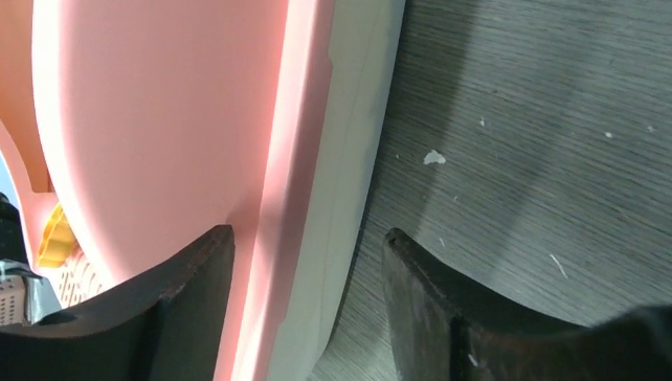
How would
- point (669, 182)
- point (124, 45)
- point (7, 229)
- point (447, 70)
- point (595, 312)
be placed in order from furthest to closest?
point (7, 229) → point (447, 70) → point (595, 312) → point (669, 182) → point (124, 45)

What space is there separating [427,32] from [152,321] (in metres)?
0.167

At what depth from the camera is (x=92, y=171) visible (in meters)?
0.120

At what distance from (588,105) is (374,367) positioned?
16.8 centimetres

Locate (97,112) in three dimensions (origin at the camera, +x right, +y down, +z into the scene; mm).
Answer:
(-62, -20, 115)

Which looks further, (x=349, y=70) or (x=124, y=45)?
(x=349, y=70)

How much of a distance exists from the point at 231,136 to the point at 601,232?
0.427 feet

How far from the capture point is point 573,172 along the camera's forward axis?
16.4cm

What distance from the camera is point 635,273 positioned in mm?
156

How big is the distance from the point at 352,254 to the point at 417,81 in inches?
3.69

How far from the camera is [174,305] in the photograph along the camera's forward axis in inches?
3.14

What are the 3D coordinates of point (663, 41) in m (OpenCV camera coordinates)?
(0.100, -0.046, 0.140)

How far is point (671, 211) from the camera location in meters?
0.146

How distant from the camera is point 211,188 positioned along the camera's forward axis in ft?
0.458

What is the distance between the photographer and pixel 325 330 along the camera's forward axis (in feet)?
0.793

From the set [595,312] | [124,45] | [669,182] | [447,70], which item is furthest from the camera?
[447,70]

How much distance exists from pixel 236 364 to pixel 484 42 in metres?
0.158

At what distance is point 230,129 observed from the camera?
0.135m

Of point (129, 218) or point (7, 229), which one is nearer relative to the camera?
point (129, 218)

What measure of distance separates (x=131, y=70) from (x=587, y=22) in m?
0.145

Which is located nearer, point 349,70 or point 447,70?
point 349,70

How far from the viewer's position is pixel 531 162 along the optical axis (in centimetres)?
17.4

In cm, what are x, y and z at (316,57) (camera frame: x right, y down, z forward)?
(-0.6, -4.0, 13.5)
